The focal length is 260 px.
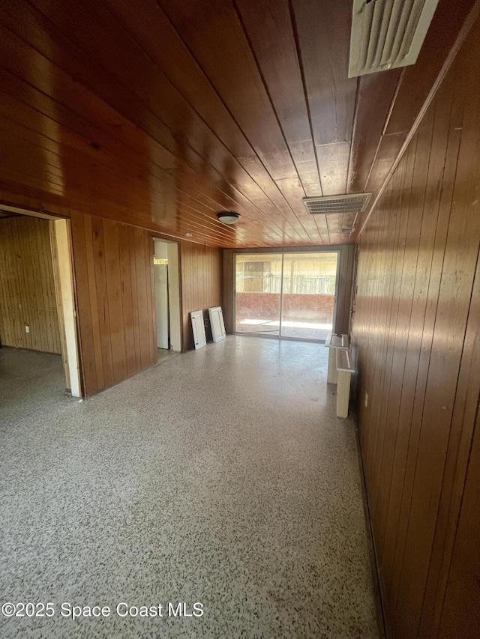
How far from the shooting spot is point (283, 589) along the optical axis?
4.13 ft

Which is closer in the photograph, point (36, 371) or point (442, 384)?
point (442, 384)

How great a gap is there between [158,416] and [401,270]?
8.60 ft

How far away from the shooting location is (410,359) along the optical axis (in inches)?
41.8

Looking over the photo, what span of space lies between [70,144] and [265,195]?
1.41m

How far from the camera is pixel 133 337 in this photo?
3930mm

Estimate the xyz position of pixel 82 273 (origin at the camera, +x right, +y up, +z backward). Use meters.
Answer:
(-1.85, 0.54, -3.05)

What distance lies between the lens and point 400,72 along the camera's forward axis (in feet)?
2.90

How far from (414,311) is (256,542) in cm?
151

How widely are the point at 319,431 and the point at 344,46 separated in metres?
2.68

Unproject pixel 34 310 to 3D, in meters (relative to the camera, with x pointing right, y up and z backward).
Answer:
(-3.79, 0.17, -4.78)

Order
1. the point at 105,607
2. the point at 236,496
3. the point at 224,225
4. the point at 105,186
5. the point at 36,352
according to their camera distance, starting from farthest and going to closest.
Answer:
1. the point at 36,352
2. the point at 224,225
3. the point at 105,186
4. the point at 236,496
5. the point at 105,607

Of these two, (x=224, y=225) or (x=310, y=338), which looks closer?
(x=224, y=225)

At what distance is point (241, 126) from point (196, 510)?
2226 mm

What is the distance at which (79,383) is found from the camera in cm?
316

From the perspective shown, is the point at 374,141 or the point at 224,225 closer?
the point at 374,141

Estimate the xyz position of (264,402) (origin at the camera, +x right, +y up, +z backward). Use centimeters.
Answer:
(29, -100, -312)

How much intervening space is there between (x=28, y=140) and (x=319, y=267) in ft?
18.6

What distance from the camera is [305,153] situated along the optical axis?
1.50m

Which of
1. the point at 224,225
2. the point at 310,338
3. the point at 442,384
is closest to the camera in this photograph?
the point at 442,384

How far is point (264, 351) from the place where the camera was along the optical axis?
522 cm

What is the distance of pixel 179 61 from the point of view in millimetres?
882

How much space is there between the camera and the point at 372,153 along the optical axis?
1.49m
